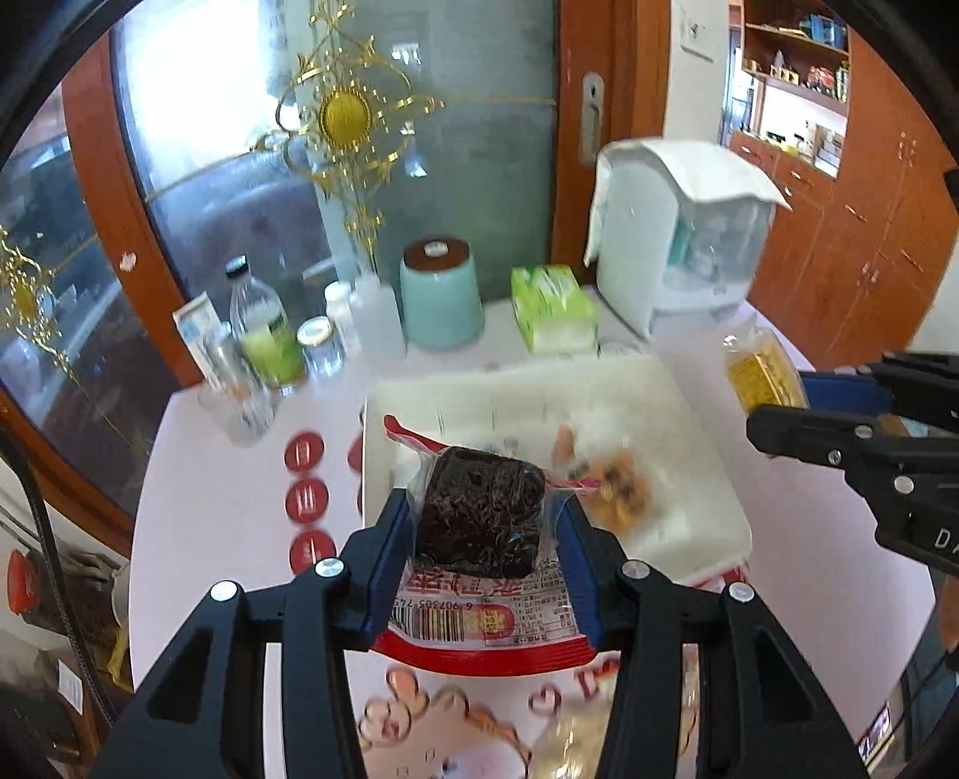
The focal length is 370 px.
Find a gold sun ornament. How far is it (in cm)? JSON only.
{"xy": [346, 117], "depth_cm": 32.8}
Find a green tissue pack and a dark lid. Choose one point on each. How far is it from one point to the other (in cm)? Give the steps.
Green tissue pack: pixel (552, 305), depth: about 46.3 cm
Dark lid: pixel (436, 256), depth: about 43.3 cm
Offset in the image plane: about 16.0 cm
Depth offset = 46.3 - 43.3 = 3.0 cm
Straight-line distance = sqrt(offset in the image plane^2 + depth offset^2) = sqrt(16.0^2 + 3.0^2) = 16.3 cm
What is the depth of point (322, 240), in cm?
44.7
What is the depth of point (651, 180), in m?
0.35
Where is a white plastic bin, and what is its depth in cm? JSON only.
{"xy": [688, 419], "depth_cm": 32.2}
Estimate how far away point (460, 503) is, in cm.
11.0
